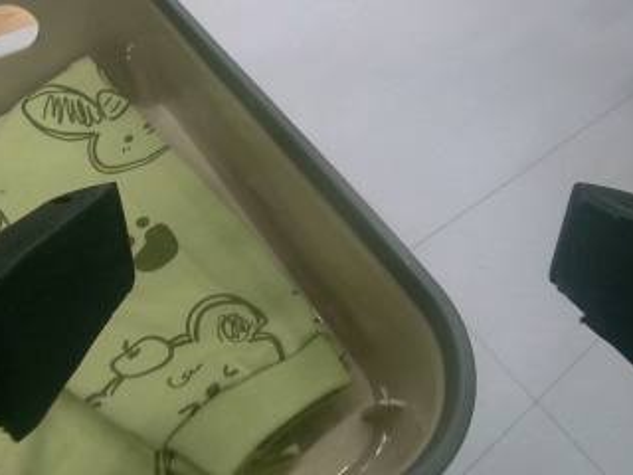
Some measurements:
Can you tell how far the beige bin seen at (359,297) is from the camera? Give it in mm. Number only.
163
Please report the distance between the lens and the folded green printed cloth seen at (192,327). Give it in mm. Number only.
174
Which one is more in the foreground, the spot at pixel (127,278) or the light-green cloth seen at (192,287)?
spot at pixel (127,278)
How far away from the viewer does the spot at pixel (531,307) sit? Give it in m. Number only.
0.220
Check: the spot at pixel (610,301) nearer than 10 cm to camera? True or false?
True
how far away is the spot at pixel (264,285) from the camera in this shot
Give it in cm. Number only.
18.4
